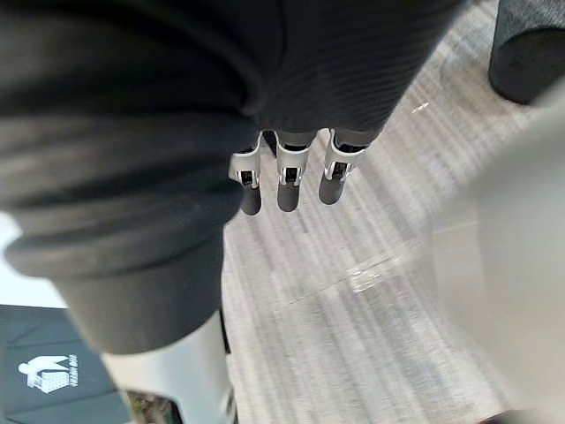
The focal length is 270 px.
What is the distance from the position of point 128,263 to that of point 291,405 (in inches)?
26.83

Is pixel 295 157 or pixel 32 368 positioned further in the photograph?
pixel 32 368

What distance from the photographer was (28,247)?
4.6 cm

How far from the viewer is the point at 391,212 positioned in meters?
0.576

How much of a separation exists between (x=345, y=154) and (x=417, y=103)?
0.593 metres

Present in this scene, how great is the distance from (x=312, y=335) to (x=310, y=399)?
0.131m

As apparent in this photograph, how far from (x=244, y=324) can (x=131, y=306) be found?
695 mm

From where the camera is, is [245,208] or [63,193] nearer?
[63,193]

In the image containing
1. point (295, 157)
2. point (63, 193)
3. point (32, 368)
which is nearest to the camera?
point (63, 193)

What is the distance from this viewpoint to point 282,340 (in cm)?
63.8

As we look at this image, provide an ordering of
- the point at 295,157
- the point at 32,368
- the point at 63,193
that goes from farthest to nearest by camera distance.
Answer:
the point at 32,368 → the point at 295,157 → the point at 63,193

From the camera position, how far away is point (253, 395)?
0.648m

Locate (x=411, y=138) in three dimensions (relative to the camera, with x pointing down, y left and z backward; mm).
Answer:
(-186, -302, -588)

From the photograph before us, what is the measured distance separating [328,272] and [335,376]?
0.709 ft

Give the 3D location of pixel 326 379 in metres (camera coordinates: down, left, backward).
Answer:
(0.334, -0.111, -0.571)

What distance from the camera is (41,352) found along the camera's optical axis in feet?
1.790

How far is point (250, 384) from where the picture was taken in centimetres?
65.8

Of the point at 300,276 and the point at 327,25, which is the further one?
the point at 300,276

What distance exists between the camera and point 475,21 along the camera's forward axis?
0.572m

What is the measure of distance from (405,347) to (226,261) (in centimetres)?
48.5

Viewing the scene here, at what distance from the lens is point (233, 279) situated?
74.7cm

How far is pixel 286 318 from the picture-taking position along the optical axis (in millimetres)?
646

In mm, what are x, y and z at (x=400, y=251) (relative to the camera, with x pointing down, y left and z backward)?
(59, -260, -552)
